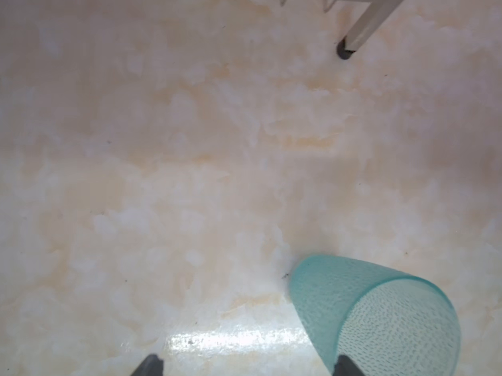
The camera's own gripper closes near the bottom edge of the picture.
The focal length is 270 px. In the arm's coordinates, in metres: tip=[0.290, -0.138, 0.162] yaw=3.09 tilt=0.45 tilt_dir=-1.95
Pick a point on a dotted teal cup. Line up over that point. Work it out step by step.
Dotted teal cup: pixel (405, 325)
Spot straight below the gripper: (216, 270)
Offset right in the image ≈ 0.104 m
Offset up in the image ≈ -0.011 m
Image right, in the arm's axes = (cos(yaw), sin(yaw)) = (cos(3.09), sin(3.09)) = (-0.999, 0.052)
Image up, in the arm's axes = (-sin(yaw), cos(yaw)) = (-0.052, -0.999)
Move = offset right × image right + offset up × image up = 0.104 × (-0.999, 0.052) + (-0.011) × (-0.052, -0.999) = (-0.103, 0.016) m
New position = tip + move = (0.290, -0.138) + (-0.103, 0.016) = (0.187, -0.122) m
Distance to move = √((-0.103)² + 0.016²) = 0.104 m
Lined up before the move (within 0.02 m)? 0.104 ≥ 0.02, so no
